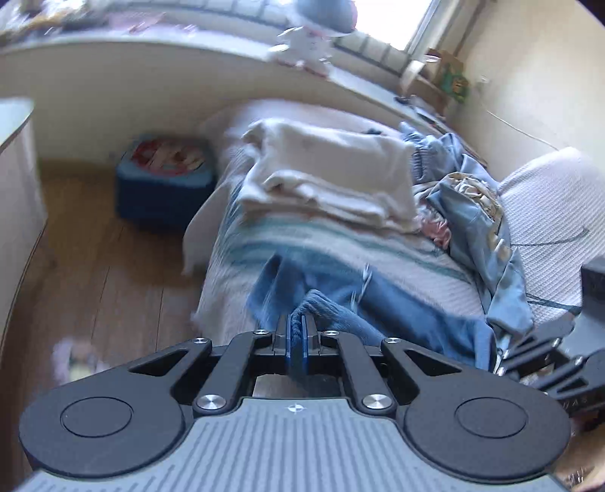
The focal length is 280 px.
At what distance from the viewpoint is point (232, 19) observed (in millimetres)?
856

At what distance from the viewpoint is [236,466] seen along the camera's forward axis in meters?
0.038

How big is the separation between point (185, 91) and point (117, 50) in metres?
0.255

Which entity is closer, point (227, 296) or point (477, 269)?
point (227, 296)

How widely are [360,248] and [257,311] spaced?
7.63 inches

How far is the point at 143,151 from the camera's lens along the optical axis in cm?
64.2

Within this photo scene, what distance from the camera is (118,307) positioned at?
58.5cm

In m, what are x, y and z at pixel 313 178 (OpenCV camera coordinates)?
(0.030, -0.117, 0.432)

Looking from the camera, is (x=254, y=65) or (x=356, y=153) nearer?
(x=356, y=153)

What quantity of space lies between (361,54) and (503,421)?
4.703 ft

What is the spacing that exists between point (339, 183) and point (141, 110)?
0.645 metres

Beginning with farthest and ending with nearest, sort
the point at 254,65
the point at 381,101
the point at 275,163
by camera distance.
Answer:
the point at 381,101 > the point at 254,65 > the point at 275,163

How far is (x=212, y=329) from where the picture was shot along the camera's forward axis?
405mm

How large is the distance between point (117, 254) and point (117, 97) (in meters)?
0.464

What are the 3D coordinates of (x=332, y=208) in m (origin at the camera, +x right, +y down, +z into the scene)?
(0.059, -0.069, 0.428)

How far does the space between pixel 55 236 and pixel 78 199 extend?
17.1cm

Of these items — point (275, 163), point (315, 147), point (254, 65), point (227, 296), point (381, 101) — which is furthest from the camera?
point (381, 101)

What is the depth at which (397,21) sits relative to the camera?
3.165ft

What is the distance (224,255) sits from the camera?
38.8cm

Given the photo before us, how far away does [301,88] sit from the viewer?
0.707 m

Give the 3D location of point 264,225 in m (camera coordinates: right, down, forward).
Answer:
(-0.039, -0.037, 0.375)

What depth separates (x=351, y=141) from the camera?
481 millimetres

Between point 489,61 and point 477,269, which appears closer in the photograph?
point 477,269
